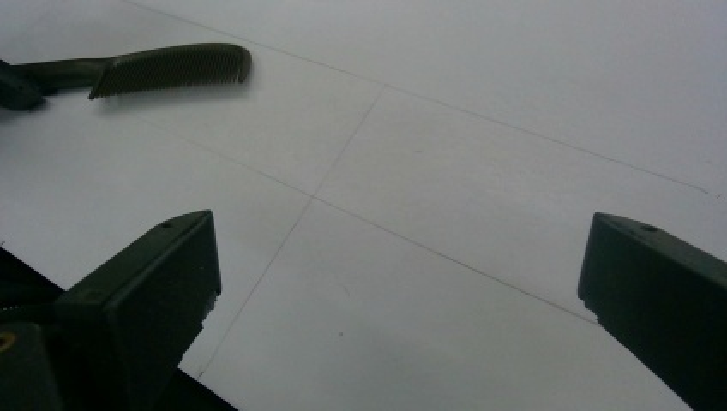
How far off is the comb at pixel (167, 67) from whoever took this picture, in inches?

Roughly 10.3in.

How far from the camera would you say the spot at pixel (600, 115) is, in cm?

Roughly 22.3cm.

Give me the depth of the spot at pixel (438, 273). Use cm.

Roughly 19.0cm.

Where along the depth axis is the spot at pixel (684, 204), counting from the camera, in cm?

Roughly 19.4cm.

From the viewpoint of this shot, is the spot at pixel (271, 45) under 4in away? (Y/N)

N.

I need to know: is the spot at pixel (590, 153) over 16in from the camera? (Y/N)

N.

